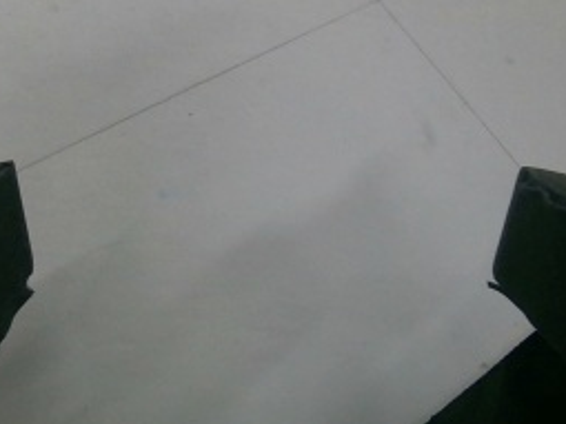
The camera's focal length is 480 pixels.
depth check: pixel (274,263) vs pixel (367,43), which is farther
pixel (367,43)
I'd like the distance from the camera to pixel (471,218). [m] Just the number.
0.144
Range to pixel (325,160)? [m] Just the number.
0.139
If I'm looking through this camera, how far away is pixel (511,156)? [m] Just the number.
0.155
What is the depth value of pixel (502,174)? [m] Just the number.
0.152
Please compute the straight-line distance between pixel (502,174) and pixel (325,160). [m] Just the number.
0.056
